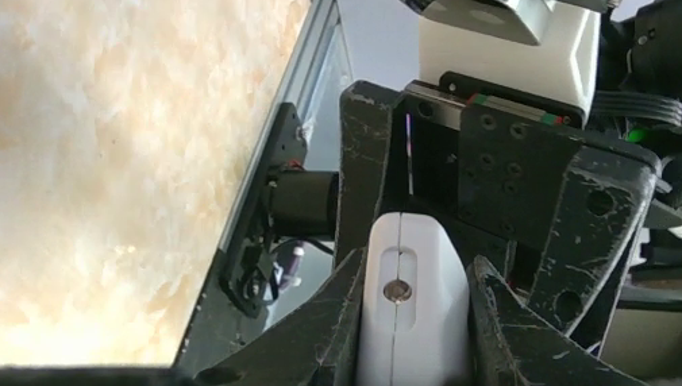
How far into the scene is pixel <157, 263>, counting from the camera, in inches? 14.8 inches
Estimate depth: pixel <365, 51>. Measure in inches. 30.6 inches
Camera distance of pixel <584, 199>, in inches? 6.0 inches
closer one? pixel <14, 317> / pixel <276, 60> pixel <14, 317>
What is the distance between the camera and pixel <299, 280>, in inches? 24.1 inches
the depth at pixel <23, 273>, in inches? 10.8 inches
